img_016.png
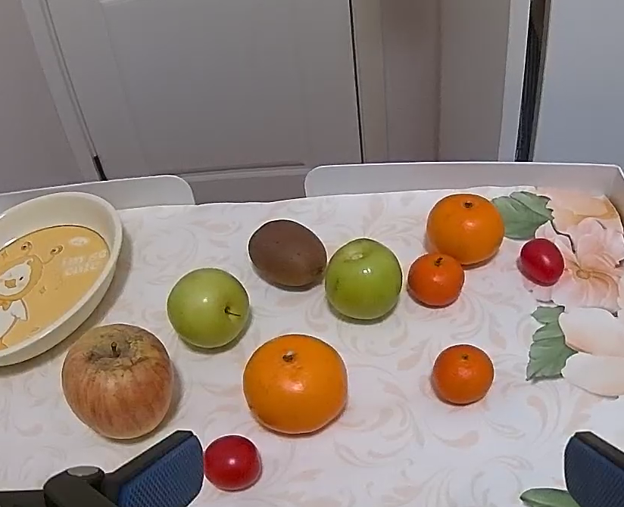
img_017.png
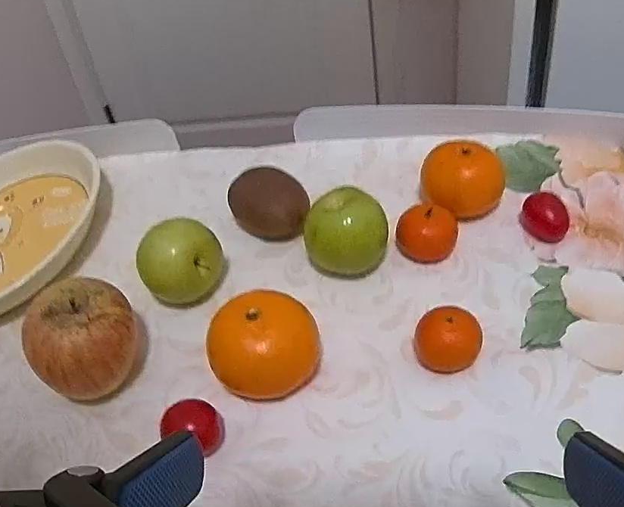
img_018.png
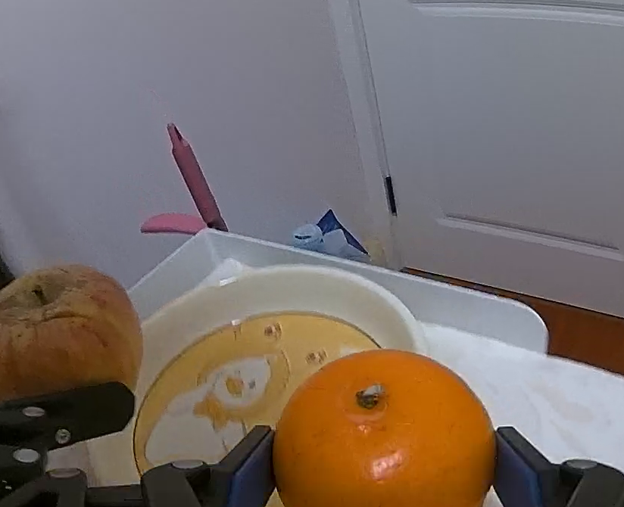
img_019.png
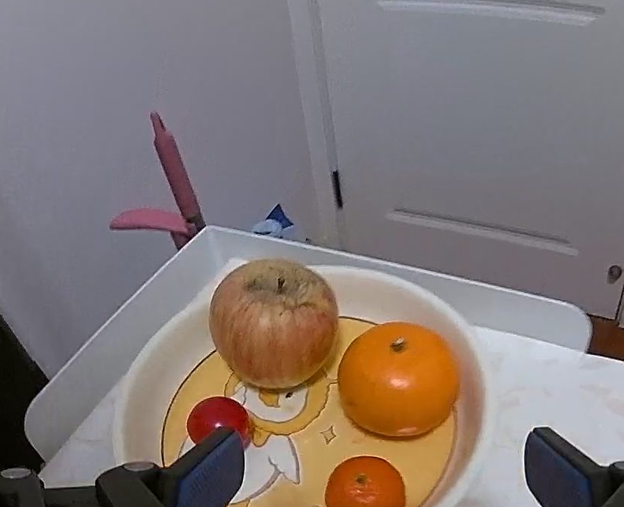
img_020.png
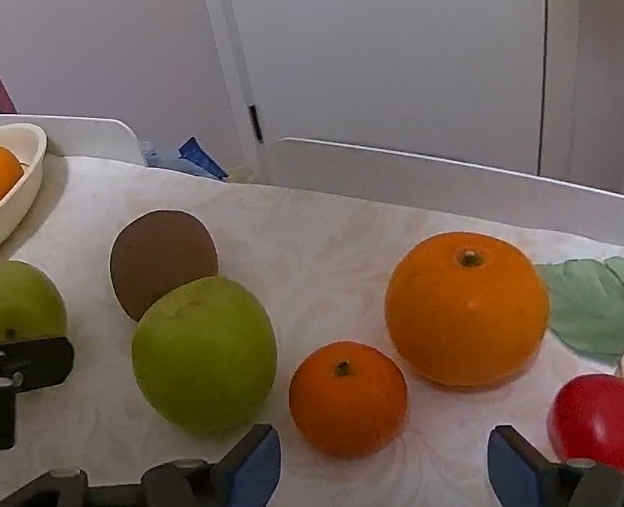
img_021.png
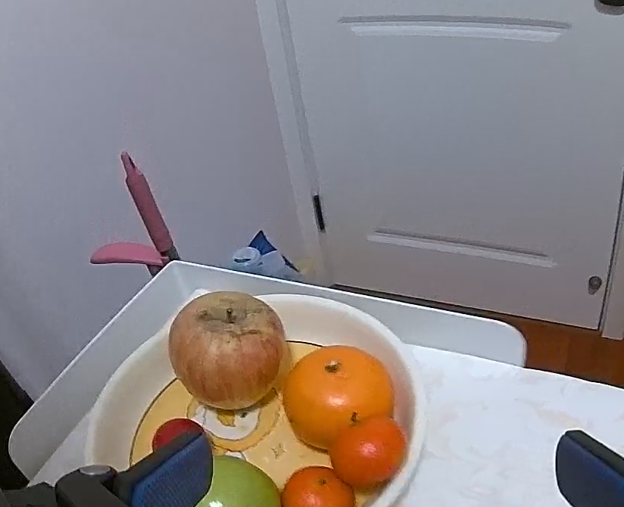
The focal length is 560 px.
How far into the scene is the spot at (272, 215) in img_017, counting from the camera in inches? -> Roughly 14.9 in from the viewpoint.
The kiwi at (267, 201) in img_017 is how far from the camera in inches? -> It's roughly 15.0 in from the lens.
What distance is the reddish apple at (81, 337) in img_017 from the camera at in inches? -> That's 11.3 in.
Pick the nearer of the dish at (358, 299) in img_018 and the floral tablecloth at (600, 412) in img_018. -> Going with the floral tablecloth.
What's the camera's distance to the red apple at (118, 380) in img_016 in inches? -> Estimated at 12.1 in.
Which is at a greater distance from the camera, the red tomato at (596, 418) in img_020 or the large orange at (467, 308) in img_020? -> I think the large orange.
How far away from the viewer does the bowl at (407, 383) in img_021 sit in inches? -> The camera is 12.1 in from the bowl at (407, 383) in img_021.
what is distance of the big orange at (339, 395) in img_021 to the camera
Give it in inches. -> About 11.3 in.
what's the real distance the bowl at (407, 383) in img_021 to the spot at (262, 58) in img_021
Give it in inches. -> They're about 44.6 in apart.
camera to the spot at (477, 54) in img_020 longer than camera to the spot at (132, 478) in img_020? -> yes
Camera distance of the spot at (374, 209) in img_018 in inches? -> Depth: 60.5 in.
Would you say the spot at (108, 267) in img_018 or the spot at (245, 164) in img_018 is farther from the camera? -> The spot at (245, 164) in img_018 is further away.
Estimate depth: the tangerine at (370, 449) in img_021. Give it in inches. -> It's about 10.0 in away.
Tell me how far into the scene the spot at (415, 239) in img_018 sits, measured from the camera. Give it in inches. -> It's 60.6 in away.
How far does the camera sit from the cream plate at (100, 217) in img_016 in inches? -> Approximately 19.4 in.
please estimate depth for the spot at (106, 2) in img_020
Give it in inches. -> Around 42.7 in.
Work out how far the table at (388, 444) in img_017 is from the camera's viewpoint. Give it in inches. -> Its depth is about 11.0 in.
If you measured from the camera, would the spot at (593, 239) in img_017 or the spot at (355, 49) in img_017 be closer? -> It's the spot at (593, 239) in img_017.
